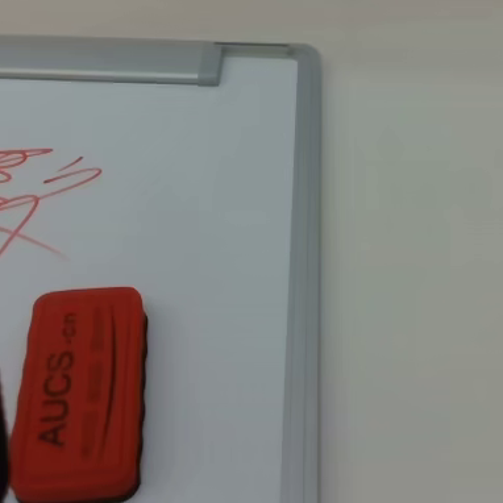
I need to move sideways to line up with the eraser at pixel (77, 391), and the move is 0.096 metres left.
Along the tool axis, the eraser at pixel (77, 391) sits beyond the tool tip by 0.224 metres.
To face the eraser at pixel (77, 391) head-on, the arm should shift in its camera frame down.
